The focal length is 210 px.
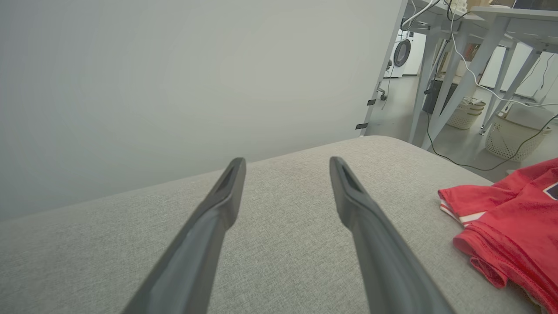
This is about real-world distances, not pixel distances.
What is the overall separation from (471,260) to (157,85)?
559 mm

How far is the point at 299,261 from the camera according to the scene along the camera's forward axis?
0.209m

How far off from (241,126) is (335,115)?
1.098 ft

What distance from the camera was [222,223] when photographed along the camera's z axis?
2.99 inches

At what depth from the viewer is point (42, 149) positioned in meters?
0.374

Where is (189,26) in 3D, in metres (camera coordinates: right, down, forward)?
(-0.167, -0.234, 0.399)

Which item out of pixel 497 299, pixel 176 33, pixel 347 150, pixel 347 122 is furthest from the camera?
pixel 347 122

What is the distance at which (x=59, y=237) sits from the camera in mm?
210

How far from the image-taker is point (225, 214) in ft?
0.255

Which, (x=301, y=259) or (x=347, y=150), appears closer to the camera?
(x=301, y=259)

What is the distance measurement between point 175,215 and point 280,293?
14.8 cm

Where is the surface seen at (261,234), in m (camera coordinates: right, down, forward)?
(-0.017, 0.094, 0.234)

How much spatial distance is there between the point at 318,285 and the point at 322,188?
0.149 m

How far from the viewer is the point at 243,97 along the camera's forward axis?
0.521m

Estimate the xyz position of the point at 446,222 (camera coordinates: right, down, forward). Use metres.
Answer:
(0.230, 0.100, 0.281)

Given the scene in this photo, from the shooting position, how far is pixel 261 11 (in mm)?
448

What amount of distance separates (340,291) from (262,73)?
463mm

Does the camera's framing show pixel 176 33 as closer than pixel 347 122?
Yes

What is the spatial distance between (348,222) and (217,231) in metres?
0.050

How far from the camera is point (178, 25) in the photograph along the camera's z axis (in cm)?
39.0

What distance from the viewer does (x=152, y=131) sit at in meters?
0.460

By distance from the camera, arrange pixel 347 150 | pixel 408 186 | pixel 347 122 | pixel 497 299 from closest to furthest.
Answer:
1. pixel 497 299
2. pixel 408 186
3. pixel 347 150
4. pixel 347 122

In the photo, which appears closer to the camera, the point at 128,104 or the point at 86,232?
the point at 86,232
